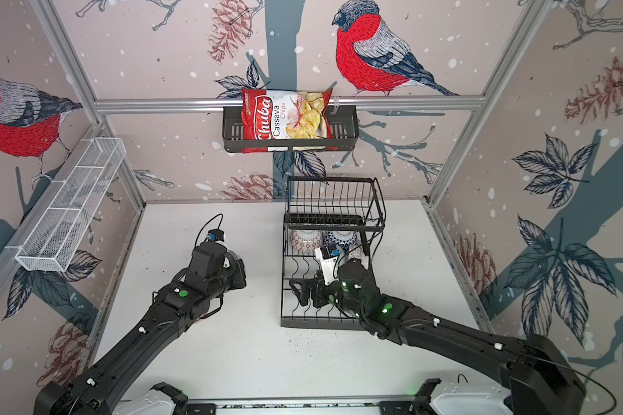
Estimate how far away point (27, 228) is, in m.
0.676
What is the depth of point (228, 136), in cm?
94.6
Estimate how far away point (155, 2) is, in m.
0.768
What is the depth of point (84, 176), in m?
0.868
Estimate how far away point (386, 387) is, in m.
0.808
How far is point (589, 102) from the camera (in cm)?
63.5
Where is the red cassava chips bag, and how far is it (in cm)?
(266, 115), 88.3 cm
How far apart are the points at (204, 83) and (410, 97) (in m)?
0.633
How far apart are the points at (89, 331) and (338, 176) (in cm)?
100.7
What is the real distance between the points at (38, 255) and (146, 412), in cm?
42.4
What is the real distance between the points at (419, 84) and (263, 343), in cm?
90.0
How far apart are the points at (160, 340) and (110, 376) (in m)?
0.086
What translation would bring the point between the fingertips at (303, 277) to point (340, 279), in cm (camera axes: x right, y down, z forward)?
5.5, -3.0, -19.6
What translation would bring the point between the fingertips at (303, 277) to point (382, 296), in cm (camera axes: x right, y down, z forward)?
15.1, 1.2, -16.5
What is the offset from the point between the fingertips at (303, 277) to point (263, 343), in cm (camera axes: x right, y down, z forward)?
-10.8, 19.5, 5.3
